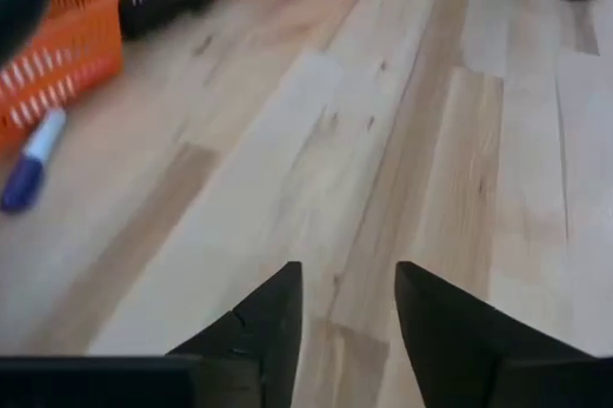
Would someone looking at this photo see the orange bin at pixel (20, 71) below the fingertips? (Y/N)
N.
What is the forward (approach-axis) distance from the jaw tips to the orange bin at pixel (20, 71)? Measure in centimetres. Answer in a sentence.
The remaining forward travel before the fingers are even with the orange bin at pixel (20, 71) is 14.5 centimetres.
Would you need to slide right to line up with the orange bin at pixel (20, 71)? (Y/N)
N
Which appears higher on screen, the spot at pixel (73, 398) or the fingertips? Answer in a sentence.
In the camera image, the fingertips appear higher than the spot at pixel (73, 398).
